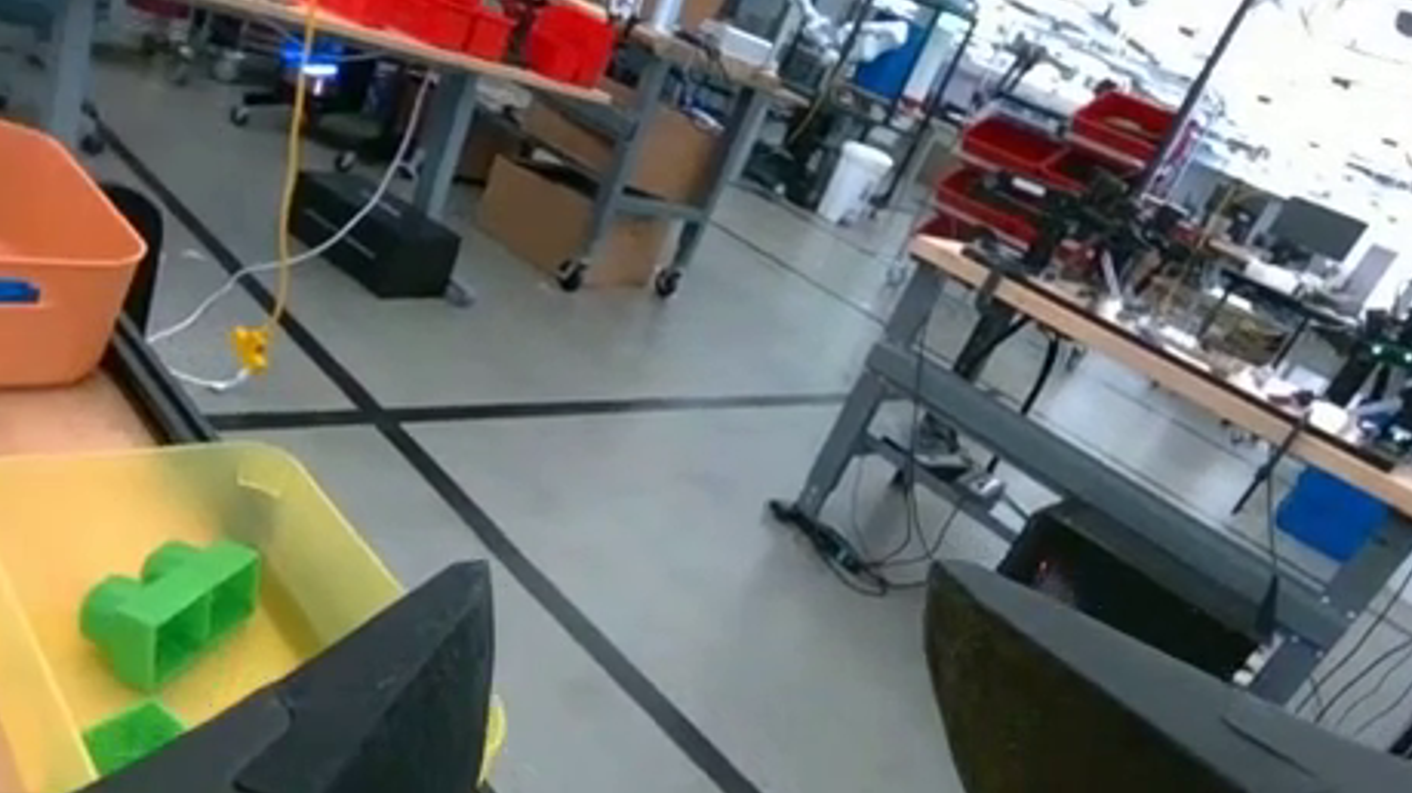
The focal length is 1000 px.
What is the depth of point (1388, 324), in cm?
217.5
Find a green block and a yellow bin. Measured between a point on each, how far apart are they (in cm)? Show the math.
Green block: pixel (158, 619), depth: about 35.5 cm
Yellow bin: pixel (63, 514), depth: about 36.9 cm
Offset across the image: about 5.6 cm
Depth offset = 36.9 - 35.5 = 1.4 cm
Straight-line distance = sqrt(offset across the image^2 + depth offset^2) = sqrt(5.6^2 + 1.4^2) = 5.8 cm
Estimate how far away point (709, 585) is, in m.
2.246
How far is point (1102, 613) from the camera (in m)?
1.969
